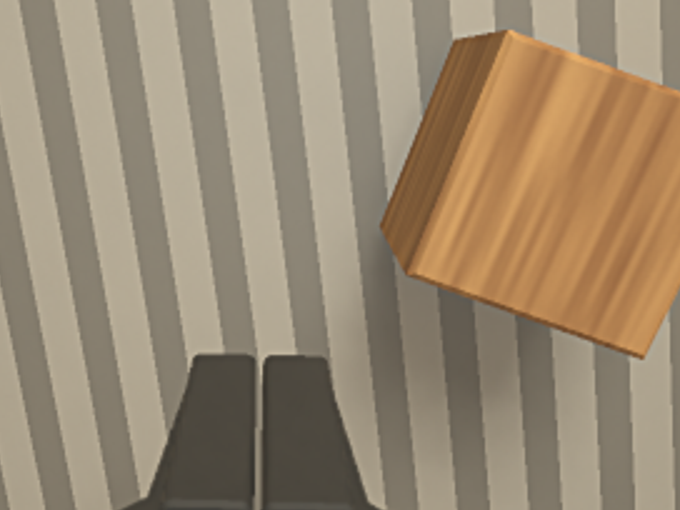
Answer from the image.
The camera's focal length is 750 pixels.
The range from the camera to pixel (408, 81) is 0.172 metres.
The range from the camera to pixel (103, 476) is 0.192 metres.
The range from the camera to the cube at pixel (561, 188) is 0.134 metres.
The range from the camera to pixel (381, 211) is 0.179 metres.
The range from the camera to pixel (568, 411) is 0.194 metres.
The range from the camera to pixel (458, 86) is 0.149 metres.
